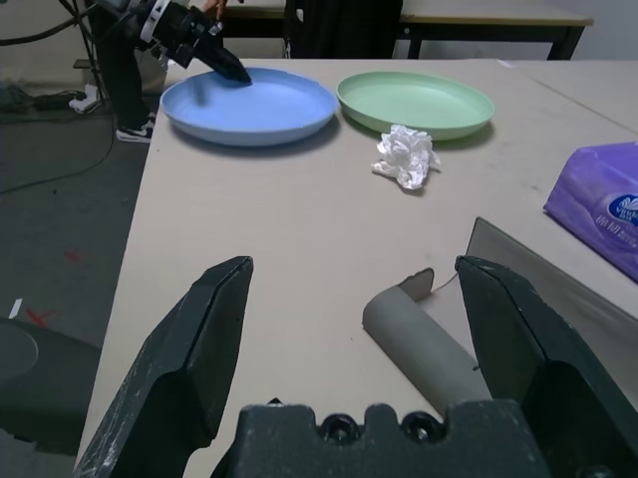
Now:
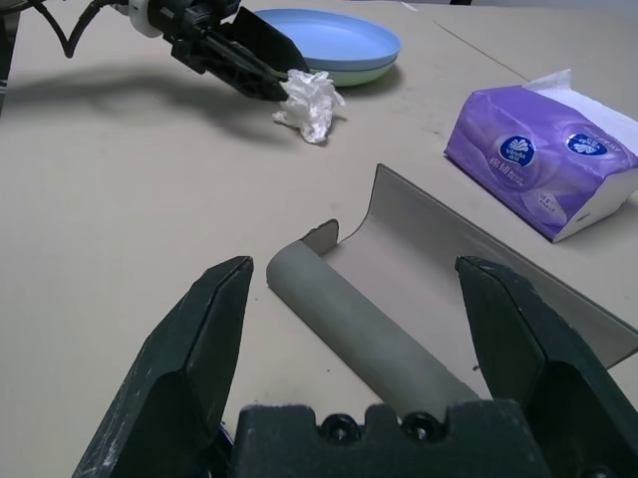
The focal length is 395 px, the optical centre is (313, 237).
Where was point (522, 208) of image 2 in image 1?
[636, 271]
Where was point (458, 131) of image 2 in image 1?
[560, 188]
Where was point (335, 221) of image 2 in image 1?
[431, 270]
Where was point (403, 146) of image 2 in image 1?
[499, 200]
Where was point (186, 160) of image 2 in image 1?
[292, 205]
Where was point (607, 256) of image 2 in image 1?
out of view
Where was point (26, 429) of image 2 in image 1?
hidden
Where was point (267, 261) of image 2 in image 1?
[364, 304]
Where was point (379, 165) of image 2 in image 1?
[478, 219]
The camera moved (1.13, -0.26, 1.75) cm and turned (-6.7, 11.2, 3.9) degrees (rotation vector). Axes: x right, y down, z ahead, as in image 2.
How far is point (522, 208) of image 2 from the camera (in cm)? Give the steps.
Same point in image 1: (636, 271)
Lens distortion: small
With the camera's turn undone = (636, 271) rotated by (6.7, -11.2, -3.9) degrees = (524, 206)
Parallax in x = 524 − 522 = 2 px, too small to triangulate
Depth by eye ≈ 29.0 cm
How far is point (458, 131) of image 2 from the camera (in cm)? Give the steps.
Same point in image 1: (560, 188)
Lens distortion: small
With the camera's turn undone = (560, 188) rotated by (6.7, -11.2, -3.9) degrees = (462, 134)
Parallax in x = 462 − 458 = 4 px, too small to triangulate
Depth by eye ≈ 32.1 cm
